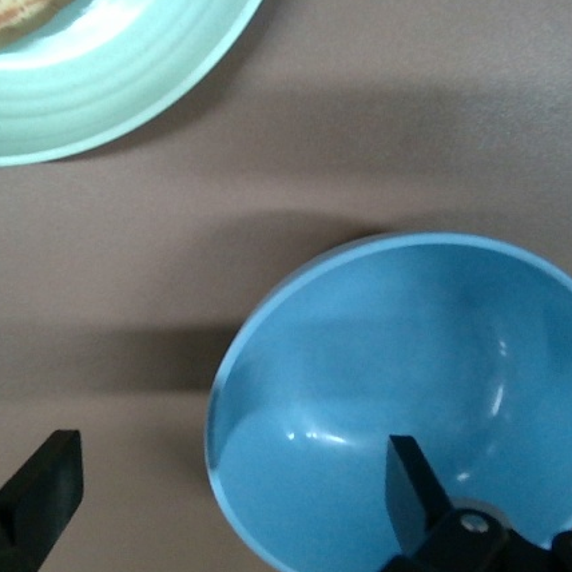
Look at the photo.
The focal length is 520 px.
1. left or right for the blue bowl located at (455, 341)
right
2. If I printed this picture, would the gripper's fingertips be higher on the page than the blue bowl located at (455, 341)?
no
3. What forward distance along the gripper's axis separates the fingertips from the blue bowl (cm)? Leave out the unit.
4.5
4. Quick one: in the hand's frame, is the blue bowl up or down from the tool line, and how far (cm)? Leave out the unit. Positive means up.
+2.8
